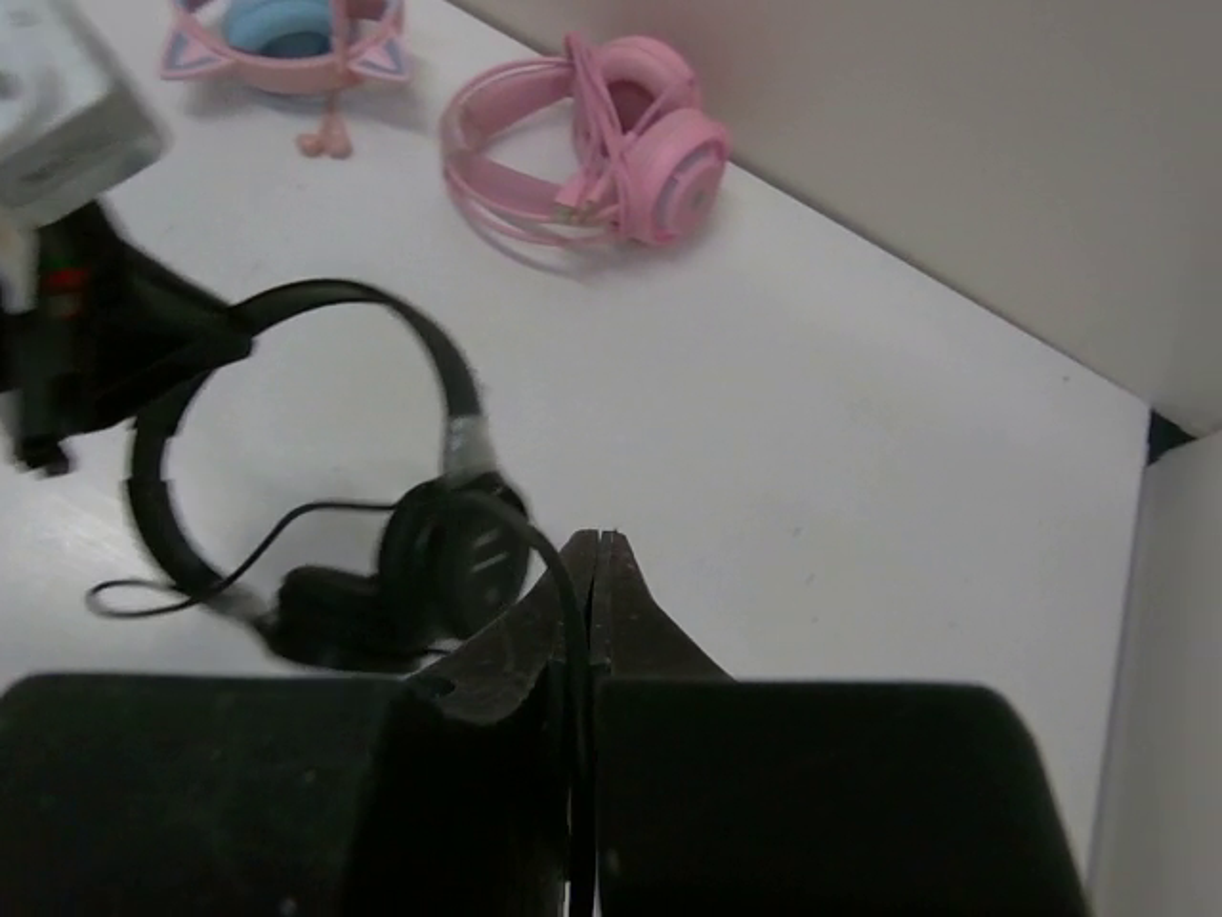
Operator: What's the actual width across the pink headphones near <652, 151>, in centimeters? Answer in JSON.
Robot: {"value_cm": 15.2}
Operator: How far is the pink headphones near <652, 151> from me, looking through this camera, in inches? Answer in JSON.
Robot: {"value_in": 21.2}
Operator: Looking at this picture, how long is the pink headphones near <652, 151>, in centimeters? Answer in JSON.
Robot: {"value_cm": 21.5}
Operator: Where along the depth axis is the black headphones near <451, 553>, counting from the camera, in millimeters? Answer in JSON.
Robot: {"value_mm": 299}
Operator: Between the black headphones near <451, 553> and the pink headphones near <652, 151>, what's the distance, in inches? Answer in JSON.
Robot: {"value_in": 14.3}
